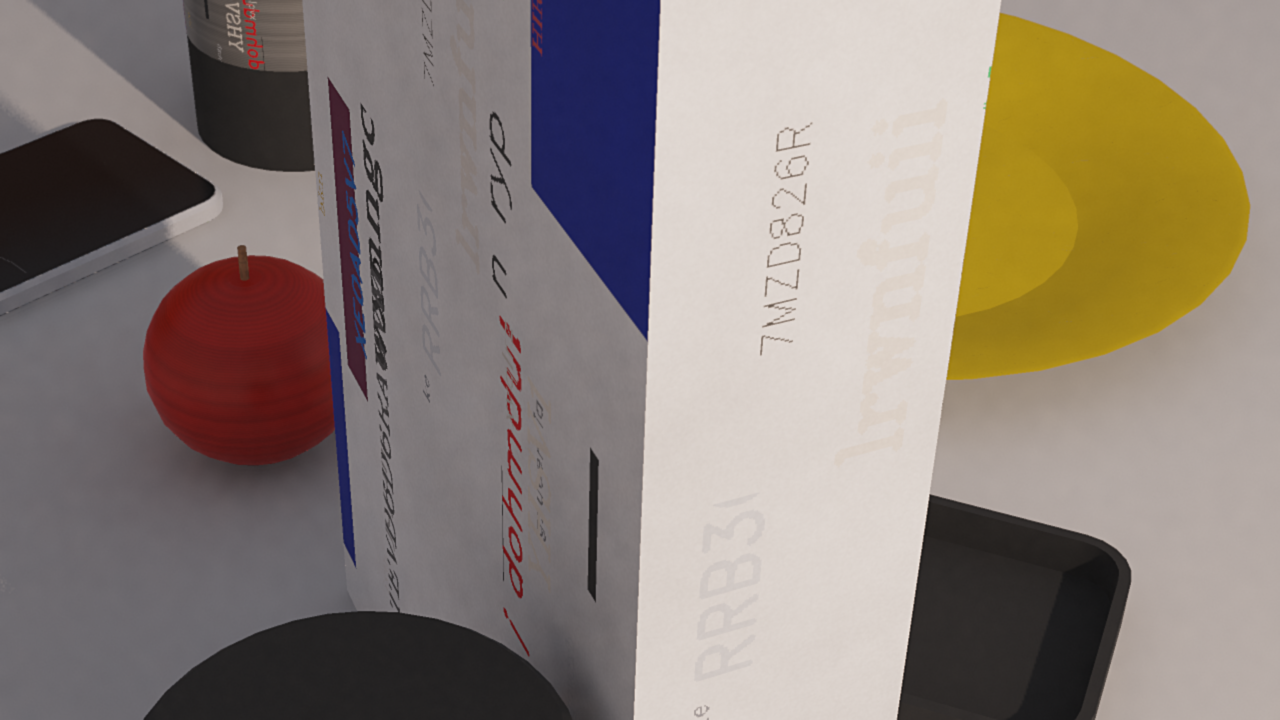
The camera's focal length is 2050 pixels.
Question: Distance of the surface at (959,654) relative to the surface at (981,168)?
Answer: The surface at (959,654) lies at a distance from the surface at (981,168) of about 9.8 inches.

Question: Based on this photo, what's the distance between the surface at (294,306) and the surface at (1026,145)?
Answer: Between the surface at (294,306) and the surface at (1026,145), the distance is 11.9 inches.

Question: If I'm looking through this camera, how far away is the surface at (981,168)?
Answer: The distance from the camera to the surface at (981,168) is 28.8 inches.

Question: Please tell me the depth of the surface at (1003,142) as seen from the camera.
Answer: The distance from the camera to the surface at (1003,142) comes out to 29.5 inches.

Question: Compared with the surface at (294,306), is the surface at (898,634) closer to the camera? True or false?
Answer: True.

Question: Which is nearest the camera out of the surface at (651,29) and the surface at (1026,145)?
Answer: Of the surface at (651,29) and the surface at (1026,145), the one in front from the camera's view is the surface at (651,29).

Question: Tell me how far into the scene the surface at (959,654) sits, measured from the camera.
Answer: The depth at the surface at (959,654) is 21.0 inches.

